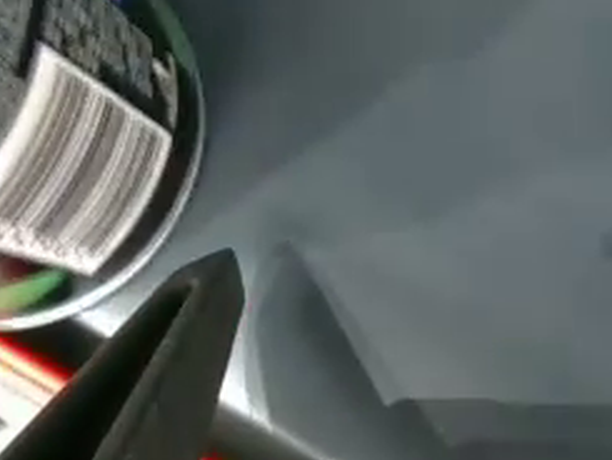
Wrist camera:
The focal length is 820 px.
Prompt: Which is nearest the camera out of the point at column 148, row 321 and the point at column 136, row 231?
Response: the point at column 148, row 321

Prompt: what is distance of the point at column 603, row 51 to the camera
Response: about 14.1 cm

Prompt: Please report the distance between the lens and the point at column 385, row 6.
Response: about 15.2 cm

Prompt: how far is it the point at column 585, row 8 to the point at column 603, row 51
Response: about 0.8 cm

Prompt: Where along the depth axis is the point at column 585, row 8, counting from the camera?
Response: about 14.4 cm

Prompt: Estimate the camera's range to the point at column 450, row 26.
Response: about 14.8 cm

